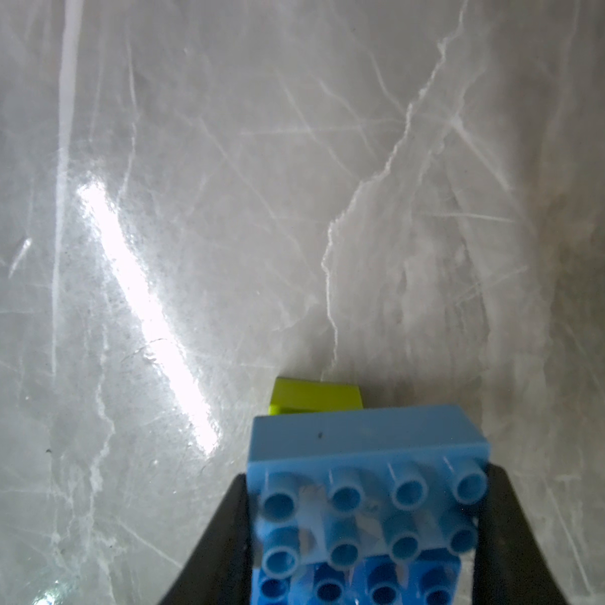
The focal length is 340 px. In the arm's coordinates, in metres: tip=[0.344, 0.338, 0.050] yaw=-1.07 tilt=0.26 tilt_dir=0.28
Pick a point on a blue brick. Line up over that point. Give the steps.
Blue brick: at (368, 439)
Spot straight below the gripper: (329, 495)
Offset right in the picture ≈ 0.010 m
Offset up in the picture ≈ 0.018 m
Picture right, in the arm's axes = (cos(yaw), sin(yaw)) = (cos(-1.07), sin(-1.07)) = (0.480, -0.877)
Picture up, in the arm's axes = (-sin(yaw), cos(yaw)) = (0.877, 0.480)
Move = offset right × picture right + offset up × picture up = 0.010 × (0.480, -0.877) + 0.018 × (0.877, 0.480) = (0.021, 0.000) m
Target = tip + move = (0.344, 0.338) + (0.021, 0.000) = (0.365, 0.338) m
Length of the move = √(0.021² + 0.000²) = 0.021 m
Lined up before the move (within 0.02 m)? 0.021 ≥ 0.02, so no
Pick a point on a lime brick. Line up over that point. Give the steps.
Lime brick: at (315, 394)
Spot straight below the gripper: (329, 495)
Offset right in the picture ≈ -0.003 m
Offset up in the picture ≈ 0.014 m
Picture right, in the arm's axes = (cos(yaw), sin(yaw)) = (cos(-1.07), sin(-1.07)) = (0.480, -0.877)
Picture up, in the arm's axes = (-sin(yaw), cos(yaw)) = (0.877, 0.480)
Move = offset right × picture right + offset up × picture up = -0.003 × (0.480, -0.877) + 0.014 × (0.877, 0.480) = (0.011, 0.009) m
Target = tip + move = (0.344, 0.338) + (0.011, 0.009) = (0.355, 0.347) m
Length of the move = √(0.011² + 0.009²) = 0.014 m
Lined up before the move (within 0.02 m)? 0.014 < 0.02, so yes
